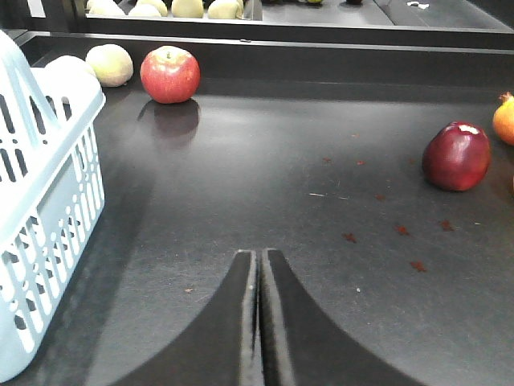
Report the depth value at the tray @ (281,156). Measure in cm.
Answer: approximately 58.4 centimetres
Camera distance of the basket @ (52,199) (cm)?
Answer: approximately 31.9 centimetres
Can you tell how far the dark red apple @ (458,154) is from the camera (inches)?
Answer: approximately 19.2 inches
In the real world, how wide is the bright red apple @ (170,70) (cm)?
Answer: approximately 10.0 centimetres
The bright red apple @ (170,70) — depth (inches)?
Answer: approximately 25.7 inches
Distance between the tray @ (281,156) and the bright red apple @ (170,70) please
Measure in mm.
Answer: approximately 240 millimetres
